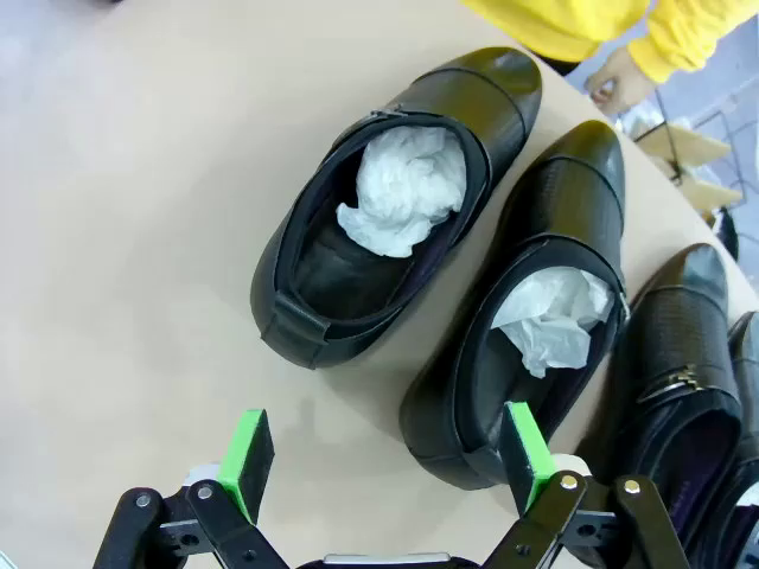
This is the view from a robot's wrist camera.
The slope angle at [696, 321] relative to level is 37°.
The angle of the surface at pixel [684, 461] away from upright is 57°.
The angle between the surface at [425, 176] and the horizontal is 4°.
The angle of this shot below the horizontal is 77°.
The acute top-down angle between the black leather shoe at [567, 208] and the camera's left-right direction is 57°.
